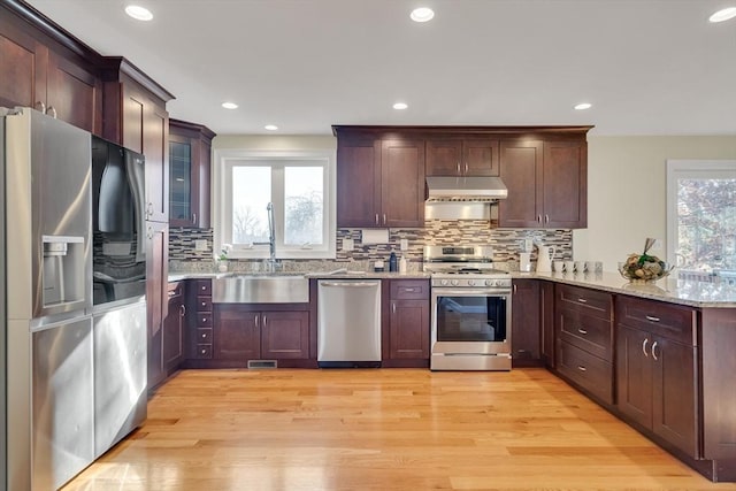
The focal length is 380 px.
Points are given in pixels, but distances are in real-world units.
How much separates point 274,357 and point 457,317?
5.85 feet

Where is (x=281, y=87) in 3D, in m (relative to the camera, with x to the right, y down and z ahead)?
(-0.67, -1.22, 2.95)

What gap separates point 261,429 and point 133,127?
226cm

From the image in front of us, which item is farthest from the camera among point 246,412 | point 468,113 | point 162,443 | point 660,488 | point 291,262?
point 291,262

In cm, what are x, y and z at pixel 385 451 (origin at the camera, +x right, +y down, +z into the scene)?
(10, 116, 216)

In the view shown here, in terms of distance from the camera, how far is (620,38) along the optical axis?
2242 millimetres

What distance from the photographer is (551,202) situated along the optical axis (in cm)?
401

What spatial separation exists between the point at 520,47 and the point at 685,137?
3.21 metres

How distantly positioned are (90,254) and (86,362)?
1.79 ft

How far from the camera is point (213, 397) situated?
9.70 ft

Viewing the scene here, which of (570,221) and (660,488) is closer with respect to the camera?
(660,488)

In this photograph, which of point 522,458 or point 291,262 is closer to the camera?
point 522,458

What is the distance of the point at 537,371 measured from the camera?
358 centimetres

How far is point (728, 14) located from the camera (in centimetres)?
202

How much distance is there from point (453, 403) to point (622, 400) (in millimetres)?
1091

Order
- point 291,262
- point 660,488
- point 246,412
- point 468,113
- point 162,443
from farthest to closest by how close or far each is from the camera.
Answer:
point 291,262 → point 468,113 → point 246,412 → point 162,443 → point 660,488

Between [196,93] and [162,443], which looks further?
[196,93]

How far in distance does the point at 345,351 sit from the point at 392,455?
1.57 m

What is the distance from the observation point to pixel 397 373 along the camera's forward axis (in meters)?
3.53

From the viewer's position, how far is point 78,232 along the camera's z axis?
187cm

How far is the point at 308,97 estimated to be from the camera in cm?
313

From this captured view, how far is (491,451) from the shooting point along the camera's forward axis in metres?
2.17

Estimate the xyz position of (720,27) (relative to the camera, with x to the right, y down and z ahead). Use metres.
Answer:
(1.97, -1.22, 2.13)
